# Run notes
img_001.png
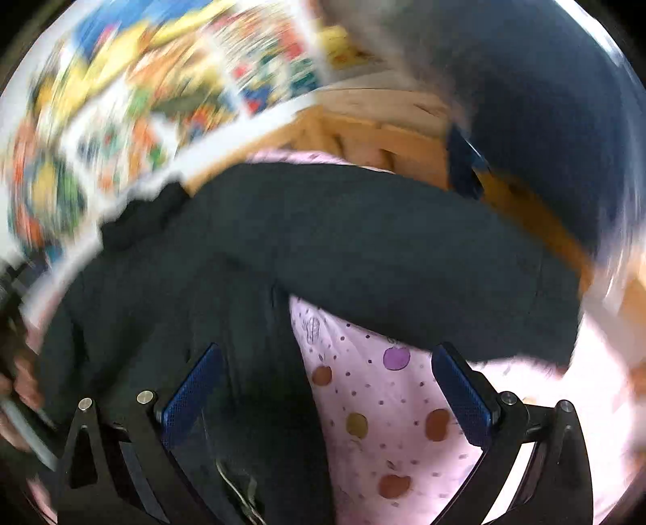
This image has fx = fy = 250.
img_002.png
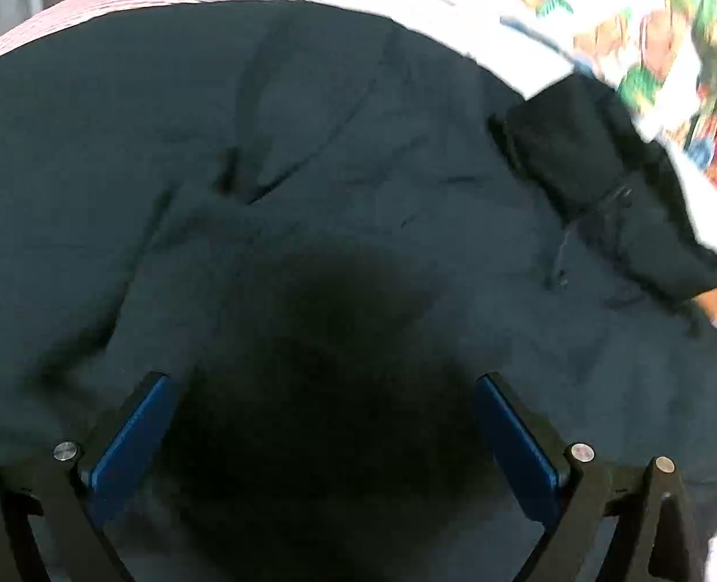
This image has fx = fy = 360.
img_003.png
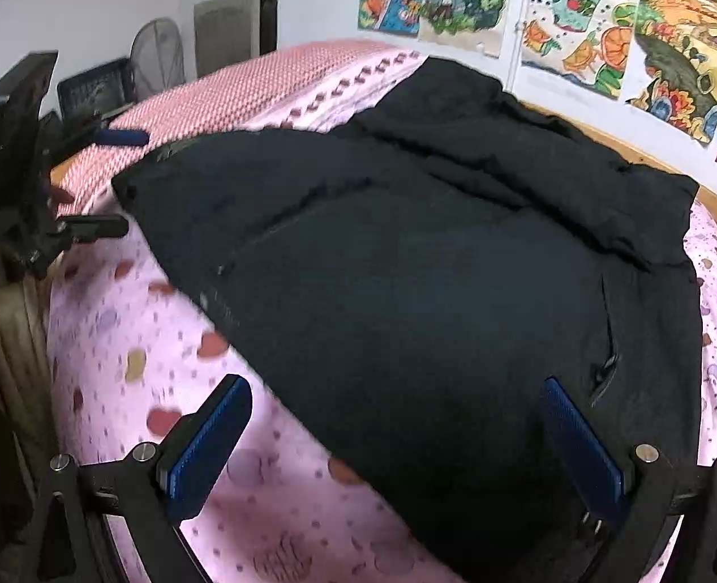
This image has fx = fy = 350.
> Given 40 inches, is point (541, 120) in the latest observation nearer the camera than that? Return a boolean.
true
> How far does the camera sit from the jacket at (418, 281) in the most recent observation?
7.7 inches
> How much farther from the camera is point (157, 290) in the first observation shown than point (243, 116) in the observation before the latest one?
4.2 inches
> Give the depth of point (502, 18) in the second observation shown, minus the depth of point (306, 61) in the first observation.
-8.0 inches
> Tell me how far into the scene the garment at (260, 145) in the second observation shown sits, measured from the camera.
6.6 inches
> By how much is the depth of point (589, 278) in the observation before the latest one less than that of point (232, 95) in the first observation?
13.1 inches
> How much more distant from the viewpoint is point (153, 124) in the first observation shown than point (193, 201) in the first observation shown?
3.4 inches
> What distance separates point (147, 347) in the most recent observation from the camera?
6.9 inches
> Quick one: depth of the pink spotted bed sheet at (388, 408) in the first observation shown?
4.9 inches
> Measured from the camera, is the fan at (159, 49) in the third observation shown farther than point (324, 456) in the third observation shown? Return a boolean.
true
